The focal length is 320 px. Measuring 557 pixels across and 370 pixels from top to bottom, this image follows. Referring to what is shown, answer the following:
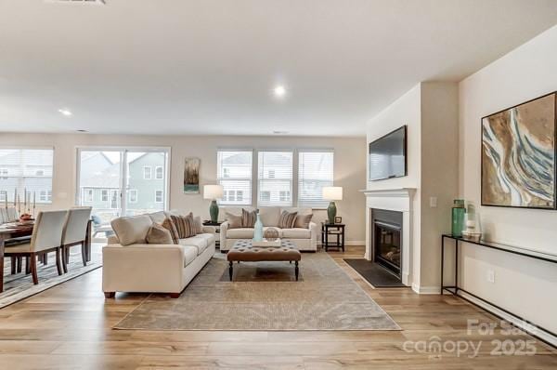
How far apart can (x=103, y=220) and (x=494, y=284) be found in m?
7.65

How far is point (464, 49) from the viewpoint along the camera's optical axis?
3035 mm

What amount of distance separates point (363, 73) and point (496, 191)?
1.86m

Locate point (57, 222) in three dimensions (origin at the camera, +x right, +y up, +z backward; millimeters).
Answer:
(-3067, -521, -4422)

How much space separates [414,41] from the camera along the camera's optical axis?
2.86 metres

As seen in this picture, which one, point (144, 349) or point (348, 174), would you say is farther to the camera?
point (348, 174)

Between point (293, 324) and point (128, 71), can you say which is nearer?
point (293, 324)

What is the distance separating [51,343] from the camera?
2.50 m

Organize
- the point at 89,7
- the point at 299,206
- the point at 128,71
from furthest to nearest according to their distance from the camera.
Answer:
the point at 299,206 > the point at 128,71 > the point at 89,7

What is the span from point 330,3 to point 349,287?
3168mm

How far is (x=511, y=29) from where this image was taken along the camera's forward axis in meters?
2.64

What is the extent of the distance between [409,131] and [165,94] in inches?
132

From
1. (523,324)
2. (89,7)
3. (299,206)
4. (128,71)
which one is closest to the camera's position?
(89,7)

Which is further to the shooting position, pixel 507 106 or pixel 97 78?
pixel 97 78

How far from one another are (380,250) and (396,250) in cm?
62

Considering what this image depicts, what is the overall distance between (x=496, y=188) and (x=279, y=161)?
4.88 meters

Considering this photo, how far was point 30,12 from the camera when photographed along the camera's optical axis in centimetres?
246

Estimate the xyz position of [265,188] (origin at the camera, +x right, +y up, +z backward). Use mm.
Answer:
(-318, -77, -7543)

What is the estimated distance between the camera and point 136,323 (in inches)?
114

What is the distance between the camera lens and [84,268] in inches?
196

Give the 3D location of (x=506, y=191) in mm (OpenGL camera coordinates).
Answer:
(2200, -67, -3082)

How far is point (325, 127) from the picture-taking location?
6.52 m

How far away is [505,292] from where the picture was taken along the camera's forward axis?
3094mm
